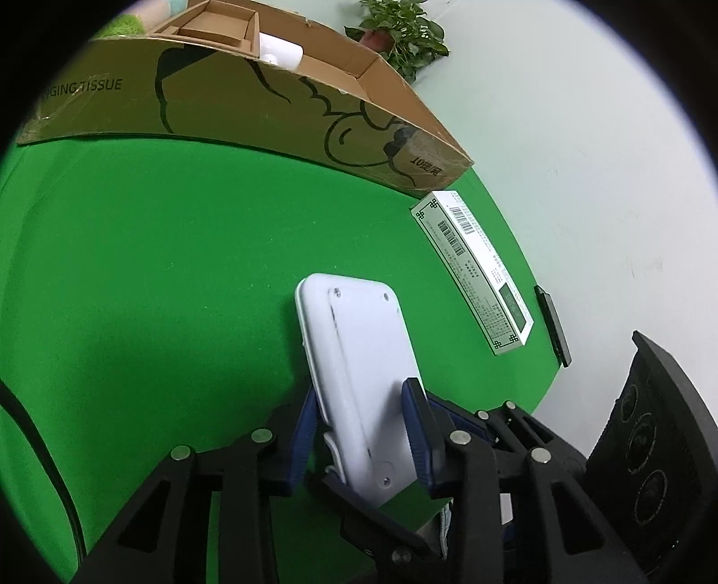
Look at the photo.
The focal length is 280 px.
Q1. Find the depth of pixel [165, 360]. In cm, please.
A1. 9.1

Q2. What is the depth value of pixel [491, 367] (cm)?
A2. 25.4

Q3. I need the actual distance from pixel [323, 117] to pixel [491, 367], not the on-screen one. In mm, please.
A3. 266

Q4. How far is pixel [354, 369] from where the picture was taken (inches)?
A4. 4.5

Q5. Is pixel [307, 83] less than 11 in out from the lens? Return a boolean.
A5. true

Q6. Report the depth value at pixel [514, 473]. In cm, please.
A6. 6.2

